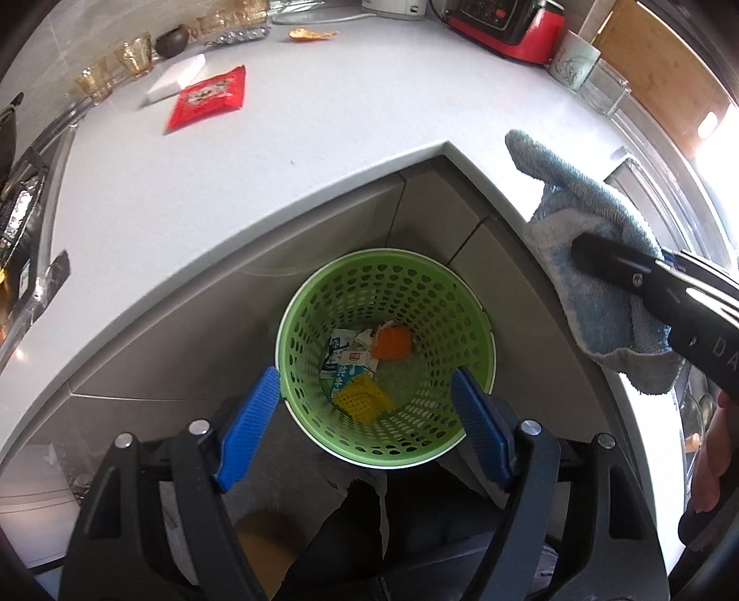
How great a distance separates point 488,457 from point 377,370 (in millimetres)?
491

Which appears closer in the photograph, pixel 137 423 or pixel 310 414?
pixel 310 414

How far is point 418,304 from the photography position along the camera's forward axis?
1.501 ft

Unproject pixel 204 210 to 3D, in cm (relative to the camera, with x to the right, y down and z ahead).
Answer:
(-12.2, -6.9, 18.6)

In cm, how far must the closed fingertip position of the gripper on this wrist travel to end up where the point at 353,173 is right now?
15.4

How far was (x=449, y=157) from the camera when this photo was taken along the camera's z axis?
24.0 centimetres

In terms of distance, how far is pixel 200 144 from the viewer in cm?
21.0

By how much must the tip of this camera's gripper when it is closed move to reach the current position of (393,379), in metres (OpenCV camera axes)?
(0.059, 0.121, 0.419)

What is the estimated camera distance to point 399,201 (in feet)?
1.028

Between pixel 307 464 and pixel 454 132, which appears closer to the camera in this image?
pixel 454 132

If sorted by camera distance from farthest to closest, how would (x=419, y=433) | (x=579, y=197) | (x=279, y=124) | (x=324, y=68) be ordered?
(x=419, y=433) > (x=324, y=68) > (x=279, y=124) > (x=579, y=197)

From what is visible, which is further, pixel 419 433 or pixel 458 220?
pixel 419 433

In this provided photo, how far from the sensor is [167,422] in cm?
51.0

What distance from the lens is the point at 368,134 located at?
8.78 inches

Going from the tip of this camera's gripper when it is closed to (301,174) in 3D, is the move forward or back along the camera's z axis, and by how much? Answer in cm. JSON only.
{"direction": "forward", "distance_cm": 7.2}

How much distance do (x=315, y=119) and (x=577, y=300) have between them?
25.3 centimetres

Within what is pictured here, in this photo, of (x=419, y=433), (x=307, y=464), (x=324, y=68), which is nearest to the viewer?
(x=324, y=68)

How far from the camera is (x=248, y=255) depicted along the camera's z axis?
0.771 feet

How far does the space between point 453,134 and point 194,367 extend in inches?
17.43

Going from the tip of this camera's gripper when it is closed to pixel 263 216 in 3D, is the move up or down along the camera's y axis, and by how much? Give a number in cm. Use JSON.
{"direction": "up", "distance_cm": 9.5}

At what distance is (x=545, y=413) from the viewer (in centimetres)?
31.5

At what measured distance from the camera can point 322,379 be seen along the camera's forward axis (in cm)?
54.8

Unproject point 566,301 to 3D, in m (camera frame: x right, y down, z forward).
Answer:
(0.095, 0.000, 0.110)

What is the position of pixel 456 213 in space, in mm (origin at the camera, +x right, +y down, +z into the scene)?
(103, -98, 297)

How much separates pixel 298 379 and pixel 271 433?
27.52 inches

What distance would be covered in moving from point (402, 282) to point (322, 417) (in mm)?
224

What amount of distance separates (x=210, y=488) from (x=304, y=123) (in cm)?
27.2
